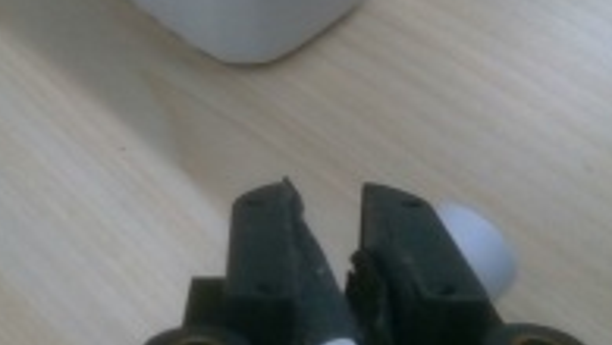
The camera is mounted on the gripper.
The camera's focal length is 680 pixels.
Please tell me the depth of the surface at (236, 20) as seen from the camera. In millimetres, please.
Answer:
Along the camera's viewing axis, the surface at (236, 20) is 189 millimetres out.
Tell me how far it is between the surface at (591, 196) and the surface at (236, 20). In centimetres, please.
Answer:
The distance separating the surface at (591, 196) and the surface at (236, 20) is roughly 11.0 centimetres.
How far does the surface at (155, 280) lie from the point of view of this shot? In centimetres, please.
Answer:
From where the picture was taken, the surface at (155, 280) is about 16.7 centimetres away.
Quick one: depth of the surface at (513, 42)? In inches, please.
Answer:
From the viewpoint of this photo, the surface at (513, 42) is 8.9 inches away.
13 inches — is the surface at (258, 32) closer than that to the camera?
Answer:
Yes
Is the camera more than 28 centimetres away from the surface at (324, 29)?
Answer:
No
